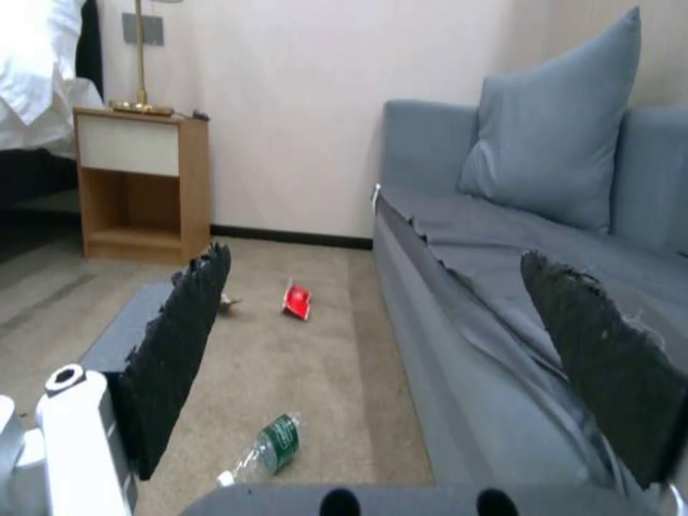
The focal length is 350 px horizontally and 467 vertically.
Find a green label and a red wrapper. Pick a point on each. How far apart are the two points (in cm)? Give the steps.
Green label: pixel (283, 438), depth ≈ 65.7 cm
Red wrapper: pixel (295, 299), depth ≈ 119.5 cm
Gap in the image plane ≈ 15.9 cm
Depth gap = 119.5 − 65.7 = 53.8 cm
Distance = √(gap in the image plane² + depth gap²) = √(15.9² + 53.8²) = 56.1 cm
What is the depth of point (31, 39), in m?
1.309
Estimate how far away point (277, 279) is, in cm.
142.3
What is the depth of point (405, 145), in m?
1.620
